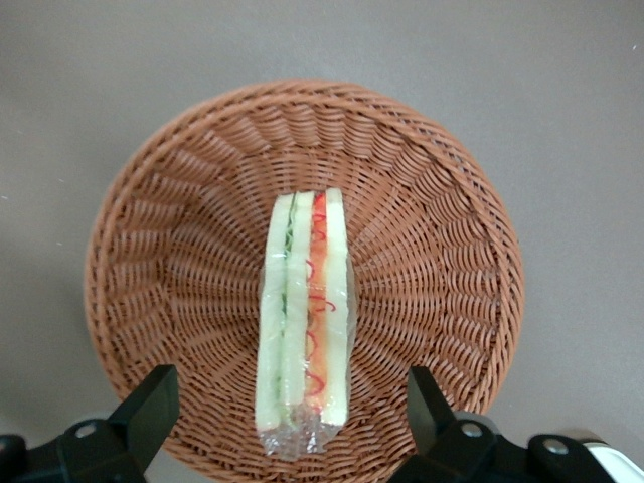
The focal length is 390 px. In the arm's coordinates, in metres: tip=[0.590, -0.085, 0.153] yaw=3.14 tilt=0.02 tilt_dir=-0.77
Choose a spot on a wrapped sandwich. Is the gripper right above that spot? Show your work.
Wrapped sandwich: at (302, 323)
Spot straight below the gripper: (302, 332)
Offset right in the image ≈ -0.001 m
Offset up in the image ≈ 0.004 m
Image right, in the arm's axes = (cos(yaw), sin(yaw)) = (cos(3.14), sin(3.14)) = (-1.000, 0.002)
Image up, in the arm's axes = (-sin(yaw), cos(yaw)) = (-0.002, -1.000)
Move = offset right · image right + offset up · image up = -0.001 · (-1.000, 0.002) + 0.004 · (-0.002, -1.000) = (0.001, -0.004) m
New position = tip + move = (0.590, -0.085) + (0.001, -0.004) = (0.591, -0.089) m
Length of the move = √(0.001² + (-0.004)²) = 0.004 m
Lined up (within 0.02 m)? 0.004 < 0.02, so yes
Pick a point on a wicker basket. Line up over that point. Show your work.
Wicker basket: at (442, 230)
Spot straight below the gripper: (302, 332)
Offset right in the image ≈ 0.099 m
Offset up in the image ≈ 0.043 m
Image right, in the arm's axes = (cos(yaw), sin(yaw)) = (cos(3.14), sin(3.14)) = (-1.000, 0.002)
Image up, in the arm's axes = (-sin(yaw), cos(yaw)) = (-0.002, -1.000)
Move = offset right · image right + offset up · image up = 0.099 · (-1.000, 0.002) + 0.043 · (-0.002, -1.000) = (-0.099, -0.043) m
New position = tip + move = (0.590, -0.085) + (-0.099, -0.043) = (0.491, -0.128) m
Length of the move = √((-0.099)² + (-0.043)²) = 0.108 m
Lined up to begin with (within 0.02 m)? 0.108 ≥ 0.02, so no
